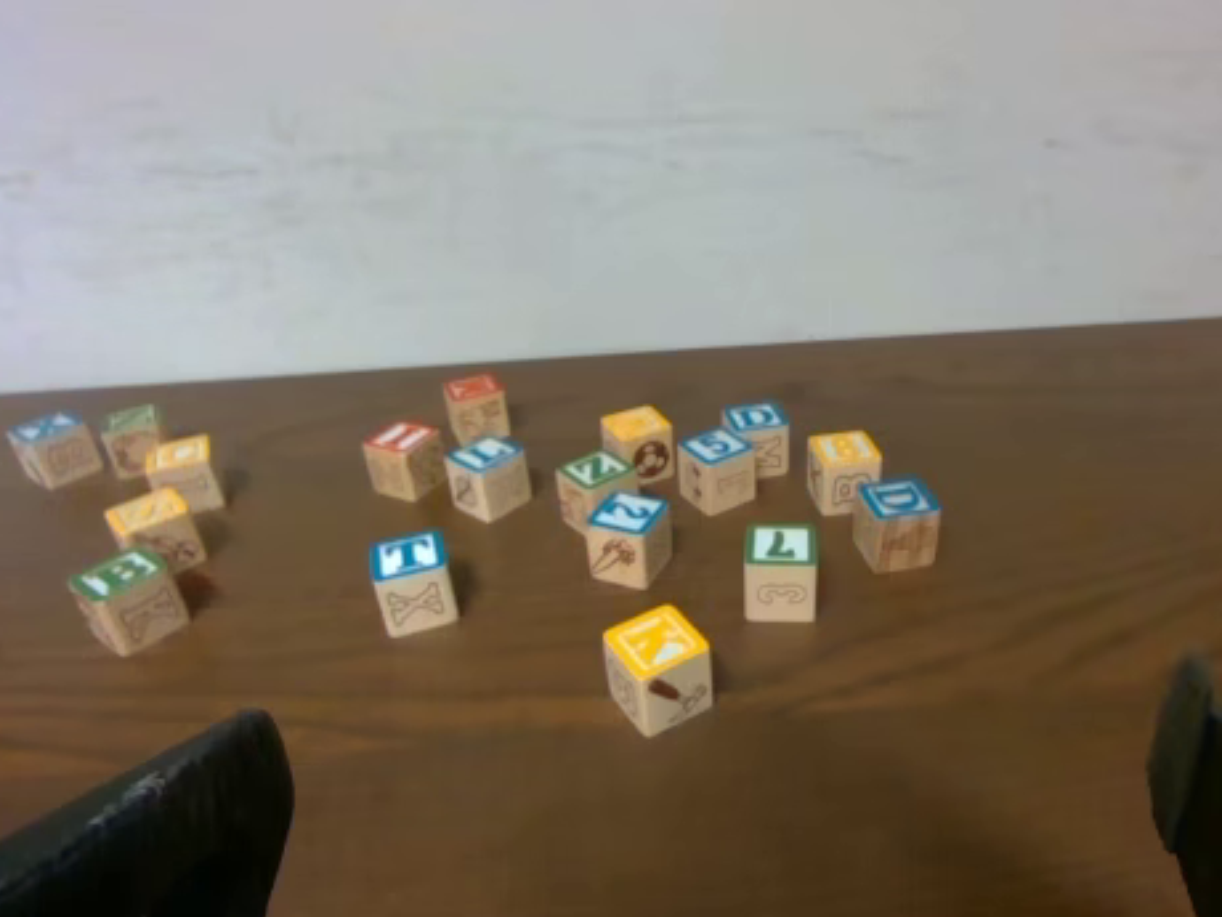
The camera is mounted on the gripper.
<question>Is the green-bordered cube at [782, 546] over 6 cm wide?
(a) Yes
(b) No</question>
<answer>b</answer>
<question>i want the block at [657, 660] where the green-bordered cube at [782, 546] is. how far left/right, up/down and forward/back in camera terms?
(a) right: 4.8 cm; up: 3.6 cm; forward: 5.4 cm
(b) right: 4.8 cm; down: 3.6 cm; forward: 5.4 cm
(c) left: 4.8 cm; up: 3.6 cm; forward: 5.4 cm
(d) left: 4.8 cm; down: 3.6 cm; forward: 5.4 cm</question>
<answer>a</answer>
